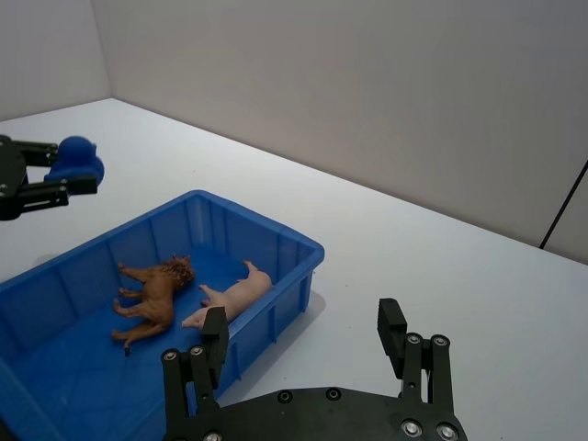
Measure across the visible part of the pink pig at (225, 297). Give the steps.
Real span ≈ 8.8 cm
Endpoints: (183, 320), (267, 275)
Span in the image = √((267 − 183)² + (320 − 275)²) = 95 px
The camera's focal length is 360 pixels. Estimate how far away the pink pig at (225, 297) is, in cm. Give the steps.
Depth = focal length × real span ÷ span in the image = 360 × 8.8 ÷ 95 = 33.3 cm
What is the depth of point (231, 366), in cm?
28.2
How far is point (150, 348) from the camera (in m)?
0.321
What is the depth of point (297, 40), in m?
0.550
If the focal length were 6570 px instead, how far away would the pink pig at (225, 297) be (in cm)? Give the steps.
Depth = focal length × real span ÷ span in the image = 6570 × 8.8 ÷ 95 = 608.6 cm
